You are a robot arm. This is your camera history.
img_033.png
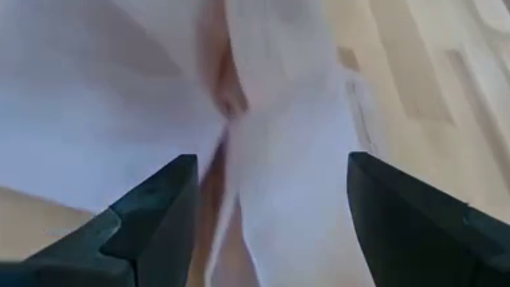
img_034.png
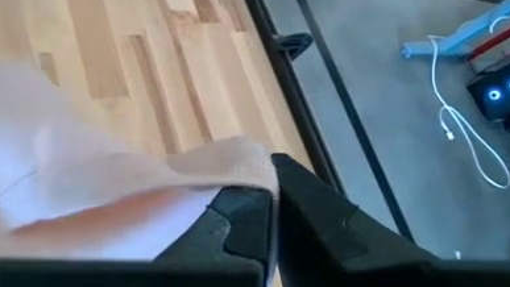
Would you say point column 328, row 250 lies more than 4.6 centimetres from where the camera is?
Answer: Yes.
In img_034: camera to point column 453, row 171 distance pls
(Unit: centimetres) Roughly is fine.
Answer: 212
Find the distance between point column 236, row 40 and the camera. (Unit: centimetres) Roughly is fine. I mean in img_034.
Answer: 59
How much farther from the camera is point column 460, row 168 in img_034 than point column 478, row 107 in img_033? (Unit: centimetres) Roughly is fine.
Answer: 182
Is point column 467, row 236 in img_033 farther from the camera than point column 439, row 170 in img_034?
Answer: No.
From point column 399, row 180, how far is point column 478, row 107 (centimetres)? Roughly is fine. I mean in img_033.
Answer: 29
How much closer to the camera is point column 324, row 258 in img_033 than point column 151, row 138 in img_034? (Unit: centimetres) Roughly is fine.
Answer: 24
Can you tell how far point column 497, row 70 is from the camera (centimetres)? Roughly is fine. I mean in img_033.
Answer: 37
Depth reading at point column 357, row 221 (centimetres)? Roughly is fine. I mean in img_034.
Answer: 7
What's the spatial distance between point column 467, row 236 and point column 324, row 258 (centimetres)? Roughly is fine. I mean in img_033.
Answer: 15
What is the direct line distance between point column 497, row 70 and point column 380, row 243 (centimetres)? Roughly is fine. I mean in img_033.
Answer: 35
